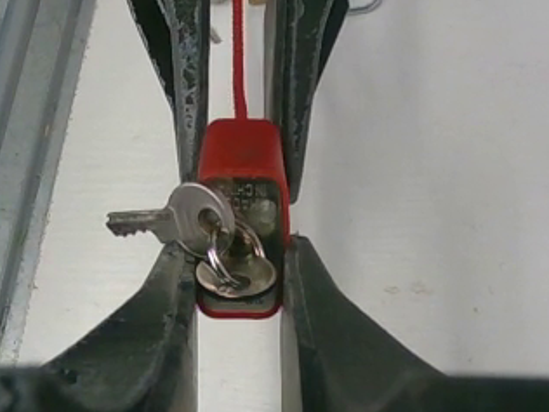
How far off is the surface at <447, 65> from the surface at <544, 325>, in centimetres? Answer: They're about 15.0 centimetres apart.
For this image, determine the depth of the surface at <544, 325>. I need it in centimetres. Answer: I'd say 32.5 centimetres.
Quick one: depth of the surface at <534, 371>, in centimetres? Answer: It's 31.8 centimetres away.
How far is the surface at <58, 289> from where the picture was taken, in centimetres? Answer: The surface at <58, 289> sits about 35.9 centimetres away.
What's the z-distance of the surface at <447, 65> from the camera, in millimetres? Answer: Depth: 381 millimetres.
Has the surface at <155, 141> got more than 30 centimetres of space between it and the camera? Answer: Yes.
